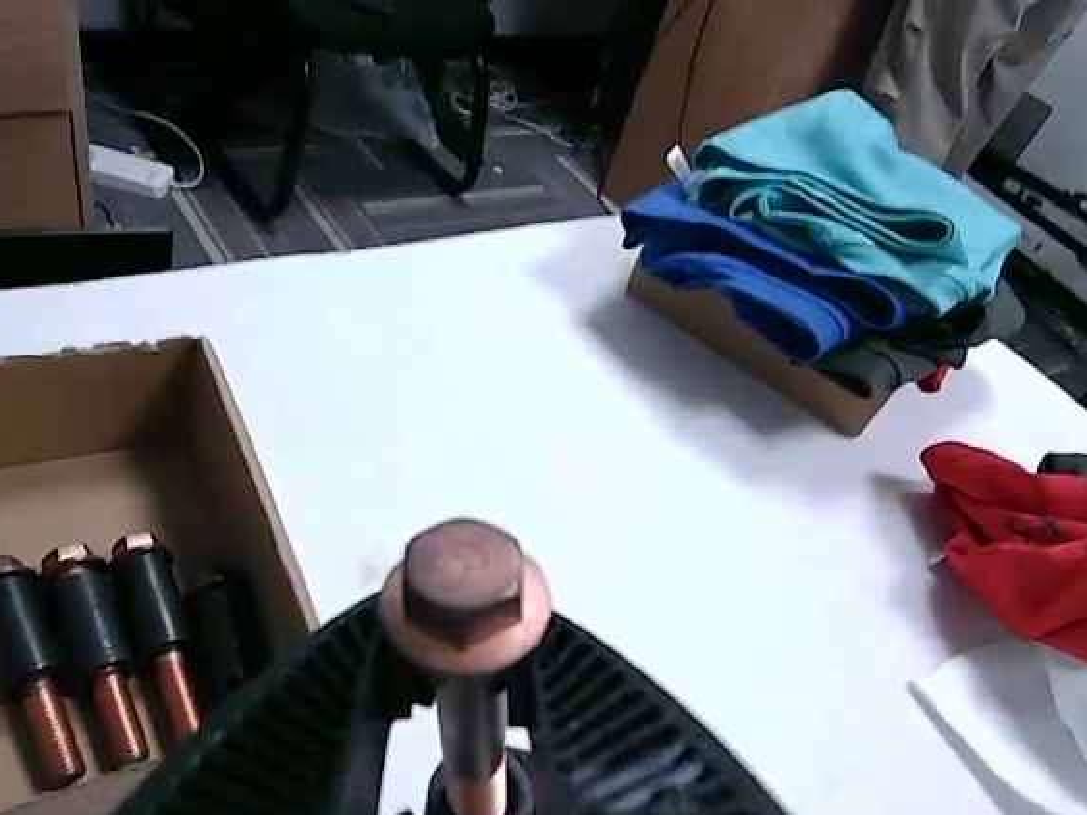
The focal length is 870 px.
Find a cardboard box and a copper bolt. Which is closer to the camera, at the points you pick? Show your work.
Cardboard box: at (704, 313), depth ≈ 43.8 cm
Copper bolt: at (108, 688), depth ≈ 25.1 cm
Compare the depths: 25.1 < 43.8
Closer to the camera: copper bolt
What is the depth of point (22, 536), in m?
0.282
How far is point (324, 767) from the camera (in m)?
0.092
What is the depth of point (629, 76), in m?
1.782
